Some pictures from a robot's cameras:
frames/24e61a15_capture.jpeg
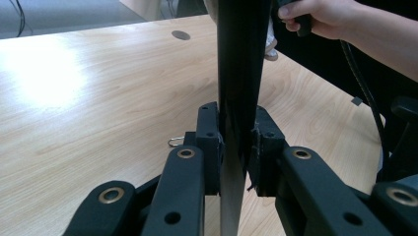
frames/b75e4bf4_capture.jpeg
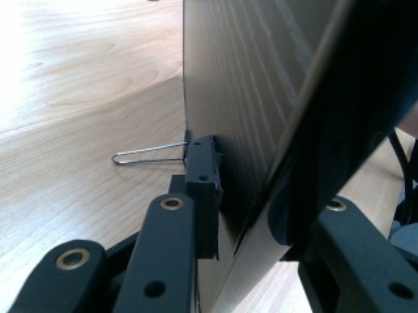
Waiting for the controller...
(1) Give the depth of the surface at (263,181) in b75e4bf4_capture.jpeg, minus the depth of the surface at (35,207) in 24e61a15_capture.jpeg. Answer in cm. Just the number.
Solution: -14
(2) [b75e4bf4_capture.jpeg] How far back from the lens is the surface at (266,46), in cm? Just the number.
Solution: 6
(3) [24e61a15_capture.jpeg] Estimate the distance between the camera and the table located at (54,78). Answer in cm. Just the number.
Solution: 32
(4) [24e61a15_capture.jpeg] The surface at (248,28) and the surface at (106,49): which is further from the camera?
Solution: surface at (106,49)
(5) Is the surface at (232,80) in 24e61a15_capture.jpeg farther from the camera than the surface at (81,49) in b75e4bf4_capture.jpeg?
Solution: no
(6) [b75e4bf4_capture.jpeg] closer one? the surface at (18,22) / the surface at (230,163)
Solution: surface at (230,163)
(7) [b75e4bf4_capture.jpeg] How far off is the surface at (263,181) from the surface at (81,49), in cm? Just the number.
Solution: 35
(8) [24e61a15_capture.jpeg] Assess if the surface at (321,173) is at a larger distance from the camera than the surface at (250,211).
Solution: no
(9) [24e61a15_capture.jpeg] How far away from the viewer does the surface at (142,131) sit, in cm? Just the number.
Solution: 30
